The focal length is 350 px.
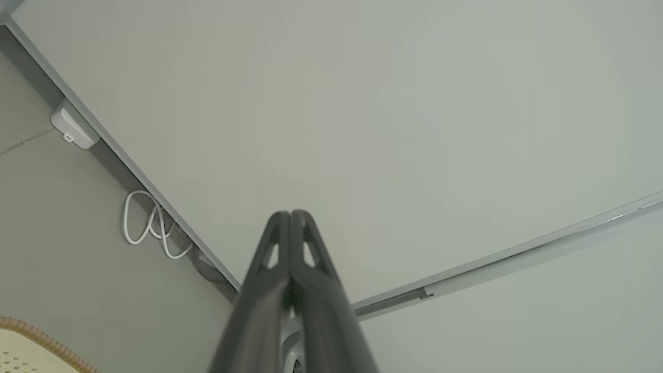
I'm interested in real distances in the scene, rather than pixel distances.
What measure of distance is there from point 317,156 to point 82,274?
493mm

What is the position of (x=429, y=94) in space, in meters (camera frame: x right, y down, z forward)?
(0.182, -0.172, 0.676)

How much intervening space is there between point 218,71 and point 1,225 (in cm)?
43.6

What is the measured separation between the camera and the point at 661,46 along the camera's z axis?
0.64m

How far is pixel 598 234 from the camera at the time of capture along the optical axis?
32.74 inches

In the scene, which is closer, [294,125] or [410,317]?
[294,125]

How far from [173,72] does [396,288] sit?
718 millimetres

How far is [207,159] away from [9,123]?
35.6 cm

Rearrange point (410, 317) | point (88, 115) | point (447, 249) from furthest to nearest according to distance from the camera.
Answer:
point (410, 317) → point (447, 249) → point (88, 115)

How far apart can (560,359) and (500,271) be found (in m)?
0.42

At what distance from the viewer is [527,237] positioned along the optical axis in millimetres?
839

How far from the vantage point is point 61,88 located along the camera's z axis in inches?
25.02

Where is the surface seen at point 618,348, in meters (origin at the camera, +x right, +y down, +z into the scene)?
(0.813, 0.459, 1.018)

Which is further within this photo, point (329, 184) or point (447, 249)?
point (447, 249)

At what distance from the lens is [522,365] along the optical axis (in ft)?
3.46

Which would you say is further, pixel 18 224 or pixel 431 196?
pixel 431 196

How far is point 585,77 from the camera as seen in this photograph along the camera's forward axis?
2.187 ft

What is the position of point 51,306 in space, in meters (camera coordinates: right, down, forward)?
(-0.446, 0.192, 0.508)

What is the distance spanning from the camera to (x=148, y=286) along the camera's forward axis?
0.71 meters

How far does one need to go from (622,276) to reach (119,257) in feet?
3.83

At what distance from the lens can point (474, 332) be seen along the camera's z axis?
38.77 inches

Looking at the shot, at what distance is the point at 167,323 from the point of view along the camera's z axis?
712 millimetres

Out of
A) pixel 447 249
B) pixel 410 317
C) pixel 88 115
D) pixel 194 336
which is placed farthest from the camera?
pixel 410 317
